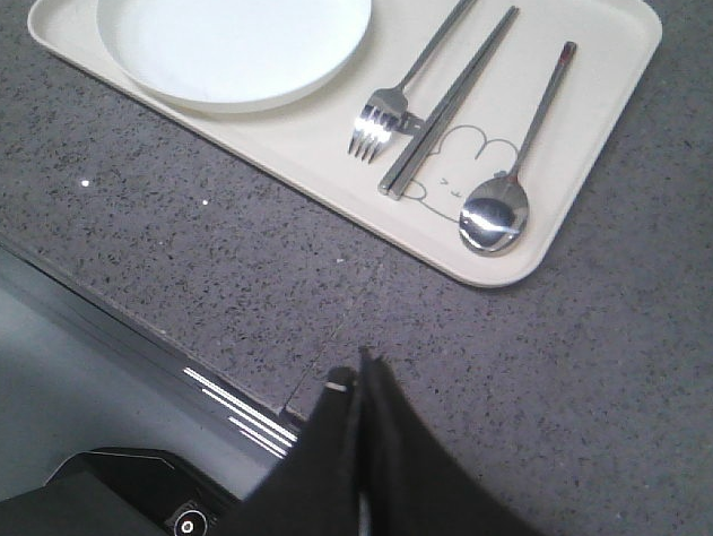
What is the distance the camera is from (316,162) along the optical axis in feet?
1.121

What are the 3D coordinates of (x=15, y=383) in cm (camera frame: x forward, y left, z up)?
(102.9, 62.5, -21.2)

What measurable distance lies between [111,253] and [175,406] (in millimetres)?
781

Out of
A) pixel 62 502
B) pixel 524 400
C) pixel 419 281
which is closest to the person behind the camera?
pixel 524 400

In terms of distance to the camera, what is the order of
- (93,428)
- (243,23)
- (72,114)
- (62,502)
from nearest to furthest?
(72,114), (243,23), (62,502), (93,428)

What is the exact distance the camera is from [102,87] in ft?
1.200

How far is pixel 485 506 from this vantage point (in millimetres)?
67

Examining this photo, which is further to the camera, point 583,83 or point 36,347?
point 36,347

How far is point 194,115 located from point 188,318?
0.137 metres

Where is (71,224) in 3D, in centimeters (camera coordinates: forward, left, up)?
(32.1, 16.4, 2.5)

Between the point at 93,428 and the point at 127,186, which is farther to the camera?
the point at 93,428

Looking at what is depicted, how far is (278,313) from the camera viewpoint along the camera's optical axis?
30.1 cm

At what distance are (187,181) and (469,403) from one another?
0.677ft

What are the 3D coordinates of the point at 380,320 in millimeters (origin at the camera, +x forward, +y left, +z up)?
(301, -13, -28)

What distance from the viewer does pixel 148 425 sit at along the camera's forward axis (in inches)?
39.80

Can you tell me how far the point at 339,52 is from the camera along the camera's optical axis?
0.373m

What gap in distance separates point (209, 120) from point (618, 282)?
263 mm

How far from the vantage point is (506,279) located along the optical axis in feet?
0.983

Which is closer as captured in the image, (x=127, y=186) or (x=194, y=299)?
(x=194, y=299)

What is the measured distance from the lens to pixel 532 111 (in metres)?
0.364

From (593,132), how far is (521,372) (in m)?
0.168

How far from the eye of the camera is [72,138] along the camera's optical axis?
1.139 ft

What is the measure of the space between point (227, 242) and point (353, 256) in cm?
7.2
